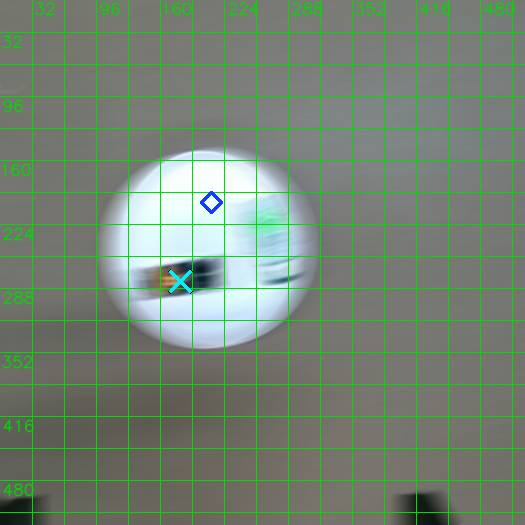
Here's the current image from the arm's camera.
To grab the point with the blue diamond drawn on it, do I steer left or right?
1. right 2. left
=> 2. left
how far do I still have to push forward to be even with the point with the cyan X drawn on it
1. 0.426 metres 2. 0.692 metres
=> 1. 0.426 metres
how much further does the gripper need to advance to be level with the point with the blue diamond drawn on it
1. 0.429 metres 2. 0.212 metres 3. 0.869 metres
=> 1. 0.429 metres
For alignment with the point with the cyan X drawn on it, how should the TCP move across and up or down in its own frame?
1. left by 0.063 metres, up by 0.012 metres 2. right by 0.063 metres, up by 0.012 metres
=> 1. left by 0.063 metres, up by 0.012 metres
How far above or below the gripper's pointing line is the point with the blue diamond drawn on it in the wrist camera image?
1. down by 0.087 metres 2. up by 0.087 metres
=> 2. up by 0.087 metres
